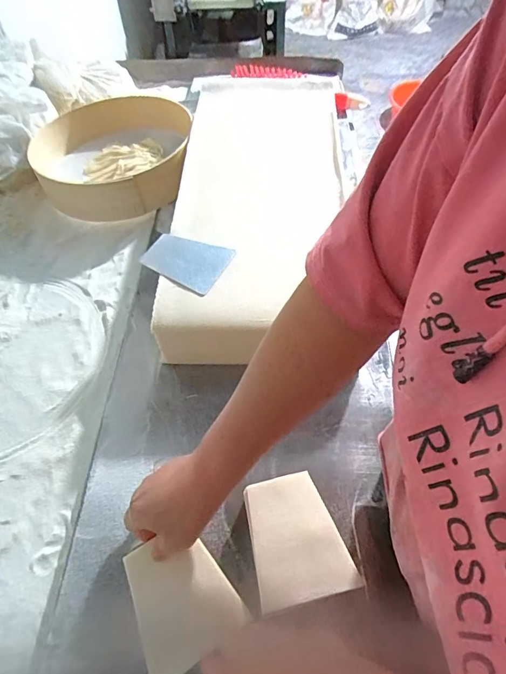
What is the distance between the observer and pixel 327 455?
474 mm

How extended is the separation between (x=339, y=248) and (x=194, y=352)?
0.899 ft

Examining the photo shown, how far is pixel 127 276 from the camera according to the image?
2.185ft

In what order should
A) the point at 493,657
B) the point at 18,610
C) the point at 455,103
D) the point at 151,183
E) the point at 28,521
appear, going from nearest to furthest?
the point at 493,657 < the point at 455,103 < the point at 18,610 < the point at 28,521 < the point at 151,183

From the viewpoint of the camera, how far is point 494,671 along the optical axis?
0.163 m

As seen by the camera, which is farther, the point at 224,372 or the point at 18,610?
the point at 224,372

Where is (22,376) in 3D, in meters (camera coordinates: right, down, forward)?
(-0.312, 0.054, 0.560)

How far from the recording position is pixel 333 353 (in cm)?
31.8

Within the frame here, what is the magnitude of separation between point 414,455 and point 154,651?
293 mm

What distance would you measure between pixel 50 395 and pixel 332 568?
1.305 feet

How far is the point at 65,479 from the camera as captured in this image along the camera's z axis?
18.70 inches

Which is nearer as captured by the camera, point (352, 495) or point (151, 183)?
point (352, 495)

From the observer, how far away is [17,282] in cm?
65.5

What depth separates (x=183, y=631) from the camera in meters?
0.357

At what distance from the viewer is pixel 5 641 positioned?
0.394 meters

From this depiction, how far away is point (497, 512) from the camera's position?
0.171 meters

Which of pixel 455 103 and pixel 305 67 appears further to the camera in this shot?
pixel 305 67

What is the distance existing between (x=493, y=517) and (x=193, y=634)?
298 mm

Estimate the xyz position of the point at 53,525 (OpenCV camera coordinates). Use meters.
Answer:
(-0.217, 0.206, 0.451)

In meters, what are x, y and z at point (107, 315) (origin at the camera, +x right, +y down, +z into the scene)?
(-0.219, -0.033, 0.623)

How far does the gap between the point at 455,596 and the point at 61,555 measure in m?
0.394

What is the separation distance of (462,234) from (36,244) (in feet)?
2.305

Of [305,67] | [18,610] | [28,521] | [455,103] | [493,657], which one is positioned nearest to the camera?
[493,657]
